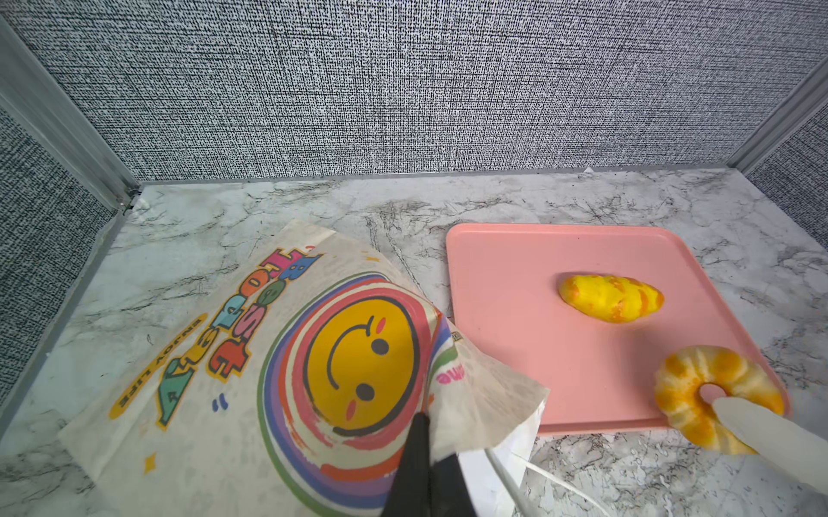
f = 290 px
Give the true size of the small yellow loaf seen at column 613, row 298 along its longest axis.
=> Around 126 mm long.
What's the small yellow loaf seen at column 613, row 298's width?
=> Just about 54 mm.
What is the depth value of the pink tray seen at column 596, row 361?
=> Somewhere near 346 mm.
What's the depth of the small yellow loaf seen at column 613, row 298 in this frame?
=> 351 mm or so.
